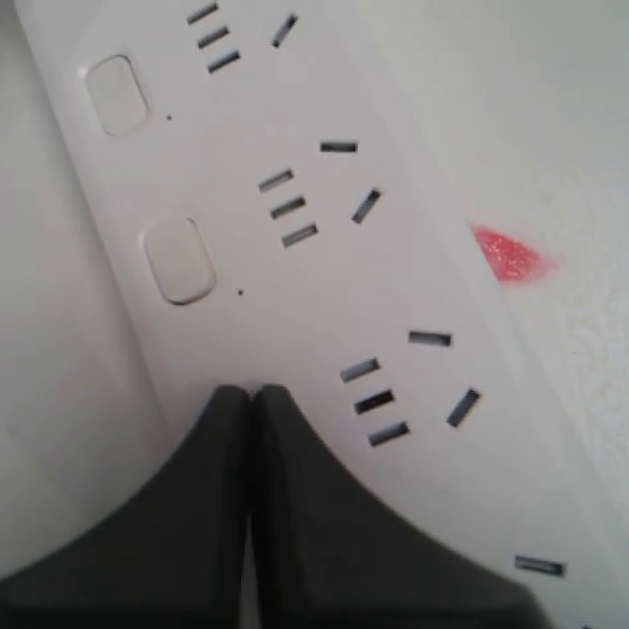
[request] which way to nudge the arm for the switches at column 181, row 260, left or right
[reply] left
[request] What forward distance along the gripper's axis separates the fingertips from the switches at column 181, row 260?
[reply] about 0.026 meters
